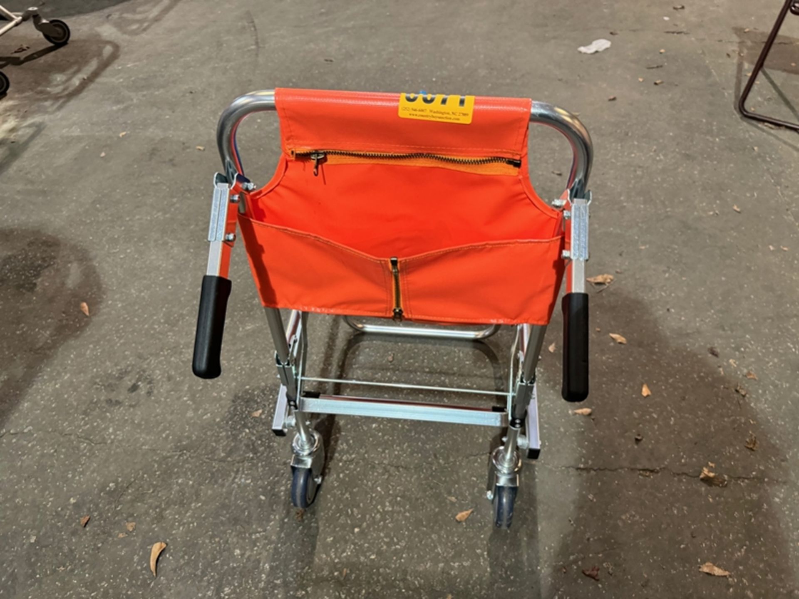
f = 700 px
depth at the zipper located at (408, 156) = 0.89 m
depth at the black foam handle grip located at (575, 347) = 0.82 m
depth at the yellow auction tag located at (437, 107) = 0.82 m
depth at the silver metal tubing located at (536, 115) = 0.82 m
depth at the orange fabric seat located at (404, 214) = 0.99 m
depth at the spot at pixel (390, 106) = 0.83 m
